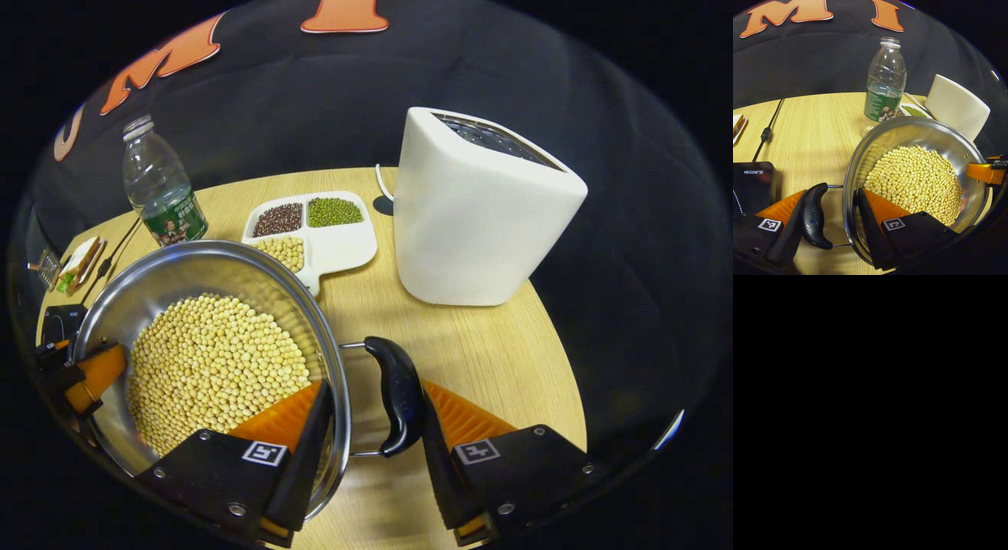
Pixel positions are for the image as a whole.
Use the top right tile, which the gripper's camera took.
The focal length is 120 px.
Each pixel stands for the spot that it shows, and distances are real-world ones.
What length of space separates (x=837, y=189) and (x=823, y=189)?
57 mm

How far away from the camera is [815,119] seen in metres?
0.27

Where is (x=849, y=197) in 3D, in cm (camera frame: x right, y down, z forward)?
(-1.5, 6.2, 9.7)

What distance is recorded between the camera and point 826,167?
18.6 centimetres

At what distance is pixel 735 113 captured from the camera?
0.22 metres

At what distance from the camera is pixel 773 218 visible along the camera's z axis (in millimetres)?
49

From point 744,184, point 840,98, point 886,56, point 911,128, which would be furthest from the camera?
point 840,98

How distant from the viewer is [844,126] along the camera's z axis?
0.27 metres

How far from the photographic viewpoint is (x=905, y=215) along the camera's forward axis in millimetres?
80

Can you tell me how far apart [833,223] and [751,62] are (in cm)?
49.9

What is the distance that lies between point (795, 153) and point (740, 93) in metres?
0.37

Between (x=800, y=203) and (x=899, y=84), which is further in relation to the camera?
(x=899, y=84)

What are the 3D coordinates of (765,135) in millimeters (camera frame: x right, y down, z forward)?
(-205, -5, 174)

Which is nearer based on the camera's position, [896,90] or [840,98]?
[896,90]

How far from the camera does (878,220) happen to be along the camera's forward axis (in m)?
0.07

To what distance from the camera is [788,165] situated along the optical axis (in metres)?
0.16

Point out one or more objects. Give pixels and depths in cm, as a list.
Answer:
- light wooden table [815, 130]: 24.5 cm
